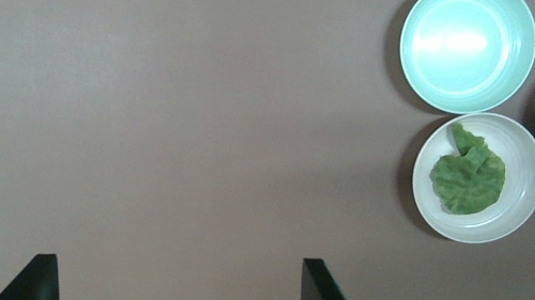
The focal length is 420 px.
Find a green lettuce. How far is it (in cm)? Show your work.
Location: (468, 180)
Edges: (452, 213), (484, 140)
Size in the image = √((484 − 452)² + (213 − 140)²) = 80 px
True size ≈ 11.9 cm
Depth = focal length × true size ÷ size in the image = 420 × 11.9 ÷ 80 = 62.5 cm
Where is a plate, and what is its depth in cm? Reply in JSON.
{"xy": [468, 36], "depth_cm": 61.0}
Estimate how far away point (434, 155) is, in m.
0.623
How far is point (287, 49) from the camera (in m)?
0.618
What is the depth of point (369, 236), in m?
0.644
